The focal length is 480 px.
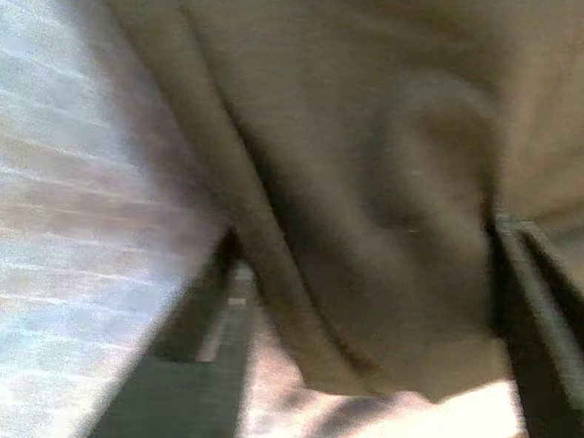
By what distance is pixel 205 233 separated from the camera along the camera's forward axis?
0.333 feet

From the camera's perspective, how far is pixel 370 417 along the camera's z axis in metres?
0.144

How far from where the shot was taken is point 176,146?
0.314ft

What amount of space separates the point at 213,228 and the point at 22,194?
0.112 feet

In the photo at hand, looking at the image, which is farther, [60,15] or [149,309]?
[149,309]

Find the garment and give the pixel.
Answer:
[382,114]

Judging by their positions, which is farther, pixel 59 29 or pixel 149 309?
pixel 149 309

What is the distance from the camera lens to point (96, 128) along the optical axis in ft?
0.289

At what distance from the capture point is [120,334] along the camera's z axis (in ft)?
0.325

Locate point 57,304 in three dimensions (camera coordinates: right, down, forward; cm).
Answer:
(-4.3, 1.6, 9.3)

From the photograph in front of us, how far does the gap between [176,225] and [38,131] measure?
0.094ft

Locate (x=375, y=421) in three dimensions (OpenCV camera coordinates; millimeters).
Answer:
(26, 64, 147)

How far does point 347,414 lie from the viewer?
139 millimetres

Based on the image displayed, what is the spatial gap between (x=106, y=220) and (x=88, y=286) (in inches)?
0.52

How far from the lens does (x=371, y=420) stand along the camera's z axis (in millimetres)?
146

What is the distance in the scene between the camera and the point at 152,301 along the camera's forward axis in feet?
0.328

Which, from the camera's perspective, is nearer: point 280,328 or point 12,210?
point 12,210
